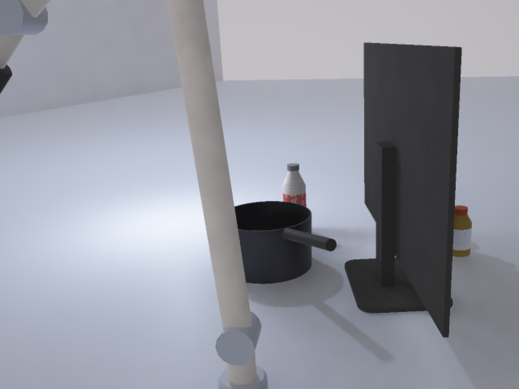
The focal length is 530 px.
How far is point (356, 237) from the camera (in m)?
1.30
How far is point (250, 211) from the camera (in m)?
1.24
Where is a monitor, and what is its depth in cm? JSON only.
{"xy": [409, 179], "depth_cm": 86.2}
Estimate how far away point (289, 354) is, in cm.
83.6
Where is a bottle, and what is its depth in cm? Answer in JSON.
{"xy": [461, 232], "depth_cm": 113.5}
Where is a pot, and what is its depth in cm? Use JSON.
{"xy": [276, 245], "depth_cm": 105.9}
